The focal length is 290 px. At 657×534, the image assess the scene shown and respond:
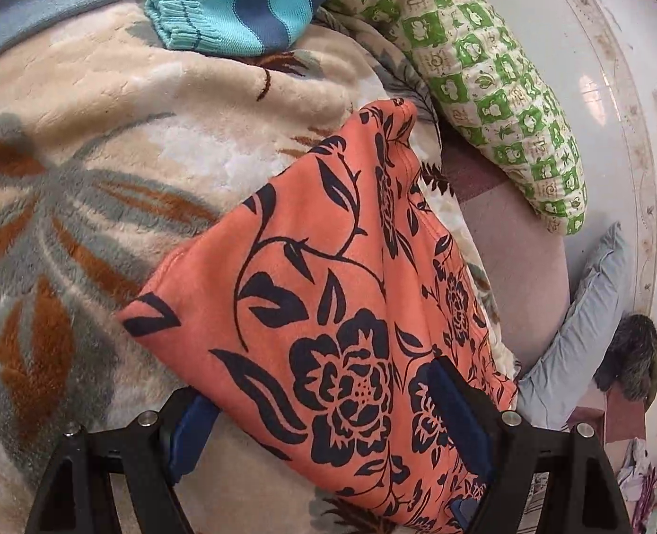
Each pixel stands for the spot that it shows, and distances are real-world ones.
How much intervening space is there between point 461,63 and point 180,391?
363mm

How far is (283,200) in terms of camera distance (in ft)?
0.370

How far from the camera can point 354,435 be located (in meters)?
0.118

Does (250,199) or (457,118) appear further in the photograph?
(457,118)

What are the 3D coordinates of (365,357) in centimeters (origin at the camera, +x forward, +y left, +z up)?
(12.8, -1.7, -4.1)

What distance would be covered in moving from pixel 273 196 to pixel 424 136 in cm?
28.9

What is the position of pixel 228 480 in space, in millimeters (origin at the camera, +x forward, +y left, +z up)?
(95, 43, -92)

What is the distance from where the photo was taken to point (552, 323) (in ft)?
1.672

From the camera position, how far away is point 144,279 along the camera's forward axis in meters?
0.092

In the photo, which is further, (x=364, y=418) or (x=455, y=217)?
(x=455, y=217)

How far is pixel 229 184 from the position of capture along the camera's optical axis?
0.131m

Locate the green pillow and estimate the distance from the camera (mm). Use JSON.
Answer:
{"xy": [483, 74], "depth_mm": 239}

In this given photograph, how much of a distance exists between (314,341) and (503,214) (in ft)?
1.430

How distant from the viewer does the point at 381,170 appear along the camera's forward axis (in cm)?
16.7

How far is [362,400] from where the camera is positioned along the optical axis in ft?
0.407

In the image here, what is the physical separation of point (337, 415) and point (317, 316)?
0.148 ft

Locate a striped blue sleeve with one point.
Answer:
(232, 7)

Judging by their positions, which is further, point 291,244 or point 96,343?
point 291,244

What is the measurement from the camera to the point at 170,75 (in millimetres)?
105
